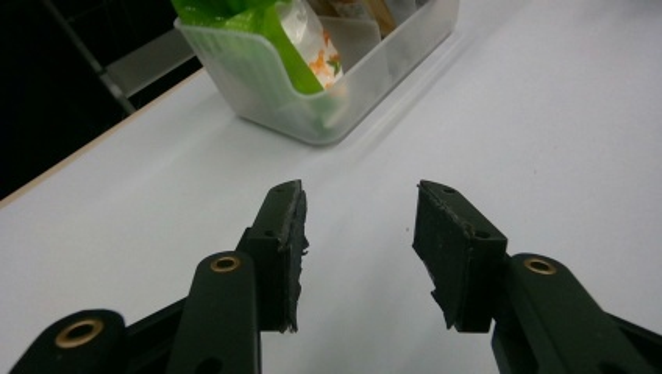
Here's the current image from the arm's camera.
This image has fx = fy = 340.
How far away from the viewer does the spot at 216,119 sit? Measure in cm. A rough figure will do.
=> The distance between the lens and the spot at 216,119 is 33 centimetres.
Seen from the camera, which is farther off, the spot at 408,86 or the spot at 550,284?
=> For the spot at 408,86 versus the spot at 550,284, the deeper object is the spot at 408,86.
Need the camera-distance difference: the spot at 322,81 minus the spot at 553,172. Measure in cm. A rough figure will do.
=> Measured from the camera, the spot at 322,81 sits behind the spot at 553,172 by 3 centimetres.
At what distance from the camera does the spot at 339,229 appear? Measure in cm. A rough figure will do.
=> Along the camera's viewing axis, the spot at 339,229 is 21 centimetres out.
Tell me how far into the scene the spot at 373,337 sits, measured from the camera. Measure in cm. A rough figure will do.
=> The z-distance from the camera to the spot at 373,337 is 16 centimetres.
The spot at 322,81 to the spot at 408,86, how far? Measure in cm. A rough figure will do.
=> The real-world distance between the spot at 322,81 and the spot at 408,86 is approximately 9 centimetres.
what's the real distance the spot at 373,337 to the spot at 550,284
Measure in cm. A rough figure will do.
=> distance from the spot at 373,337 to the spot at 550,284 is roughly 12 centimetres
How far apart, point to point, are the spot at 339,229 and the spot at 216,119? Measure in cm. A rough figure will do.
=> The distance from the spot at 339,229 to the spot at 216,119 is 19 centimetres.
